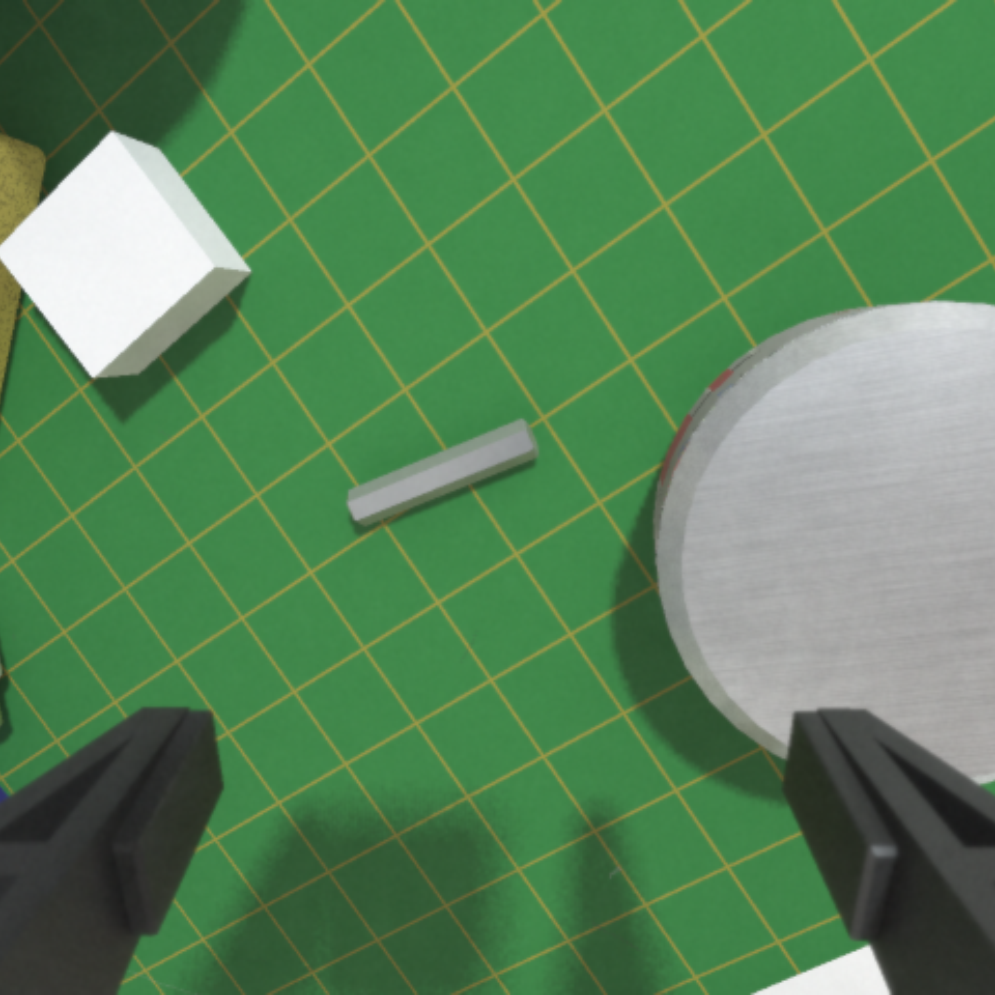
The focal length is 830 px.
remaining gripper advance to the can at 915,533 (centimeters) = 5
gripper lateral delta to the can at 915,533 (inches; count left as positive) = -3
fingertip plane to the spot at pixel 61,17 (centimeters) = 13
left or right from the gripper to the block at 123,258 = left
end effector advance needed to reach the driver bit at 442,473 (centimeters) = 9
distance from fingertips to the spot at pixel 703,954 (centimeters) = 15
